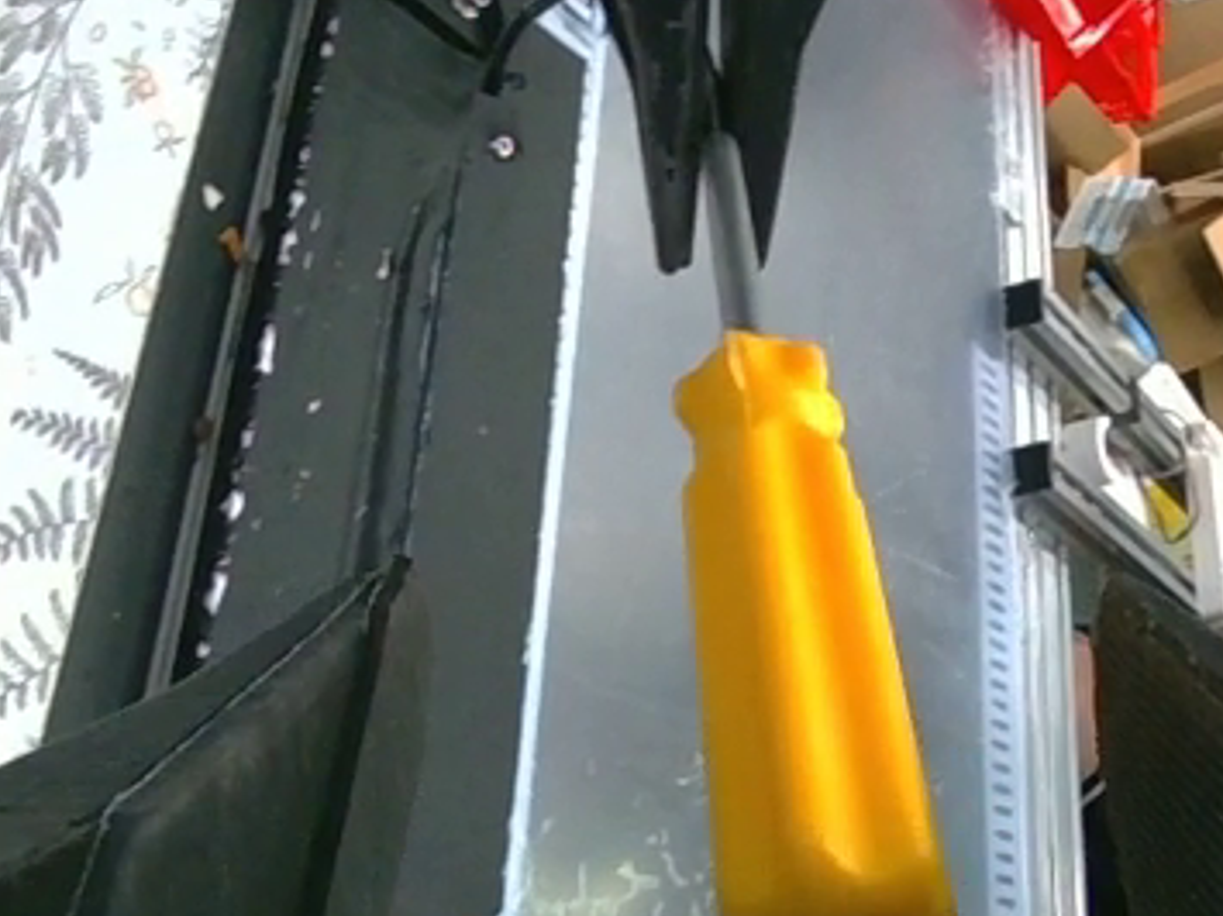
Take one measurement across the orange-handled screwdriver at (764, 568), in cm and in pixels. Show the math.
True size: about 1.7 cm
Opposite edges: (689, 585), (874, 544)
Size in the image = sqrt((874 - 689)^2 + (585 - 544)^2) = 189 px
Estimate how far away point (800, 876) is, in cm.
10.9
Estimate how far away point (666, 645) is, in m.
0.556
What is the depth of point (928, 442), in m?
0.787
